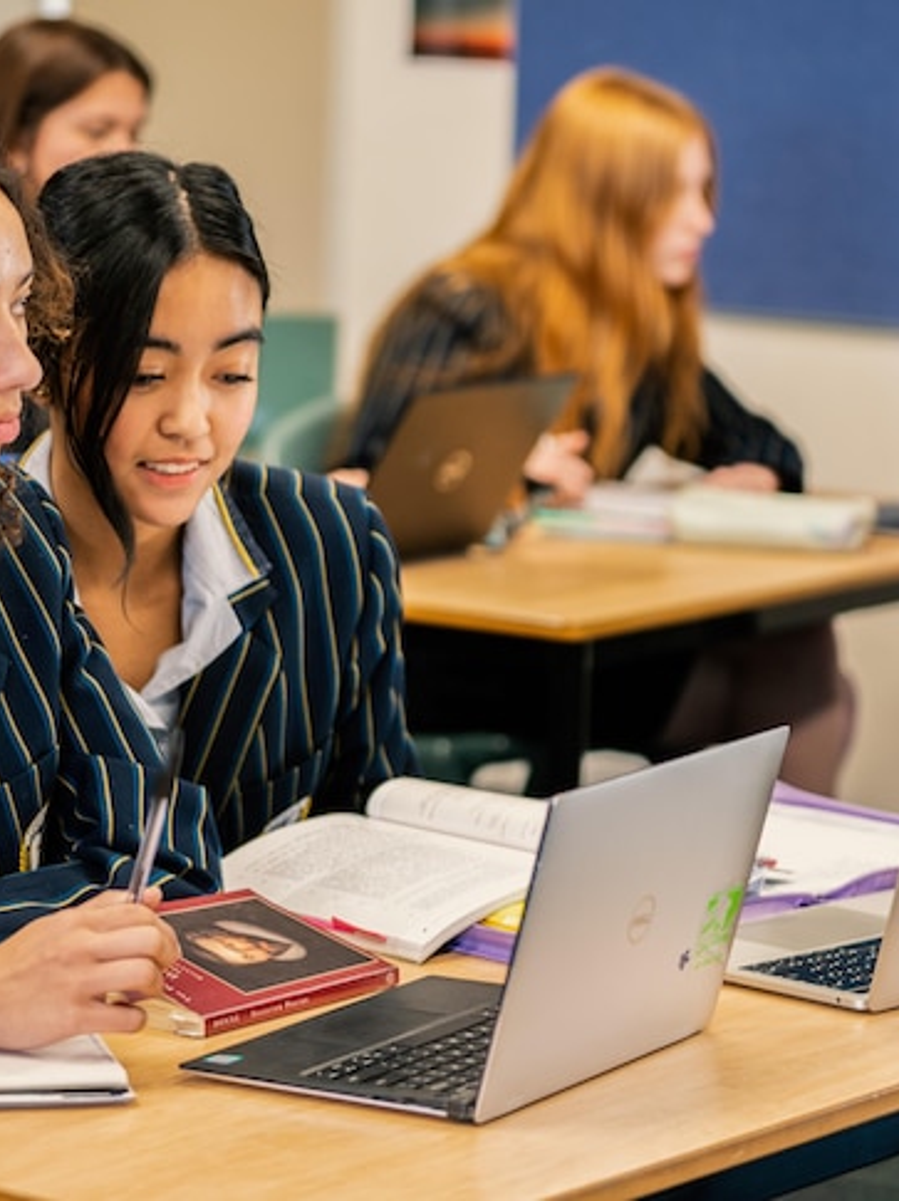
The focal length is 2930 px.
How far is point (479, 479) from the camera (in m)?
3.928
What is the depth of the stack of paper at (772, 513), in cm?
420.3
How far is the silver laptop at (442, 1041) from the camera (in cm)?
182.3
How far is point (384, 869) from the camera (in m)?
2.316
